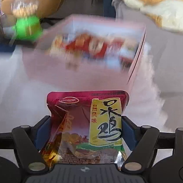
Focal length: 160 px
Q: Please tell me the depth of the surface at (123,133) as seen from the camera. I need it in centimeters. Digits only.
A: 11.4
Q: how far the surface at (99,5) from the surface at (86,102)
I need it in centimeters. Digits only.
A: 288.5
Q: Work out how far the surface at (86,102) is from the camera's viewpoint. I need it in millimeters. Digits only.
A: 129
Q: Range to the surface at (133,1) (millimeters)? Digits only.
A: 900
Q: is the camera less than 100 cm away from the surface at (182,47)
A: Yes.
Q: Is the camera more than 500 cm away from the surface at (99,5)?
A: No.
